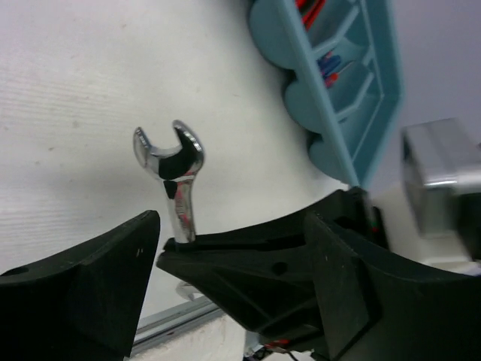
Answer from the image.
How far am I from the silver wrench at (174, 177), measured at the fingertips?
A. 1.8 cm B. 3.6 cm C. 7.5 cm D. 15.5 cm
B
